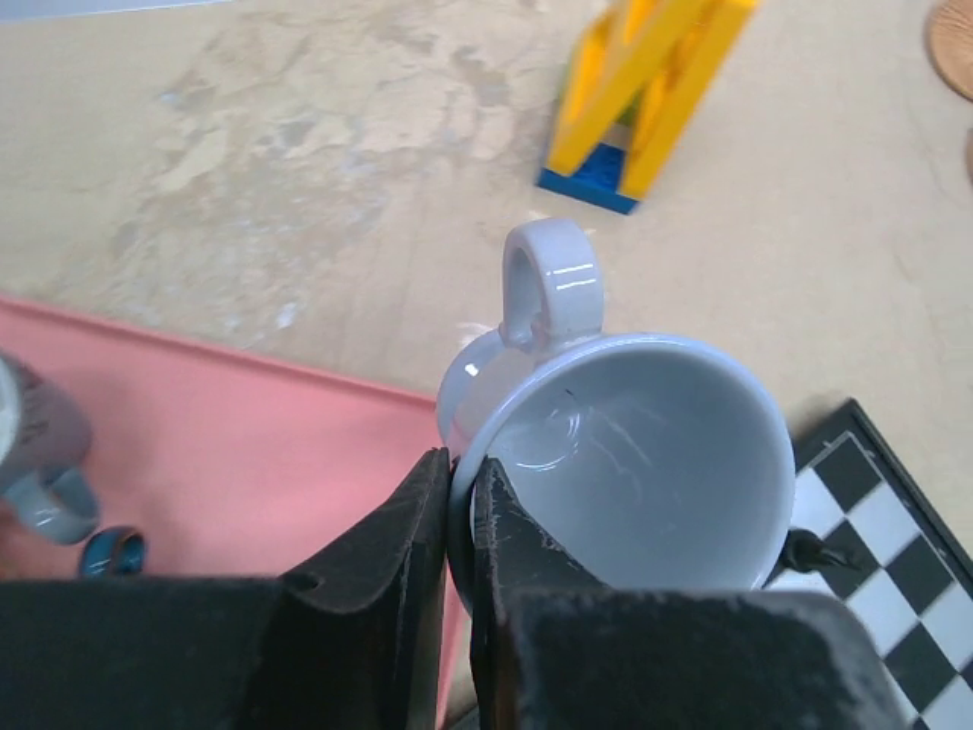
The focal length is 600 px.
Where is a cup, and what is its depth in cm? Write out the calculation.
Position in the image: (46, 434)
Endpoints: (49, 382), (49, 539)
Size in pixels = 539 − 382 = 157 px
Physical size ≈ 6.7 cm
Distance from the camera = focal length × physical size / size in pixels = 600 × 6.7 / 157 = 25.6 cm
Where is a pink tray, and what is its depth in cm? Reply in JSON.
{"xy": [240, 460], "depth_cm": 31.1}
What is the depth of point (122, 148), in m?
0.337
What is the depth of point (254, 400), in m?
0.317
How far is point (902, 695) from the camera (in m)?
0.328
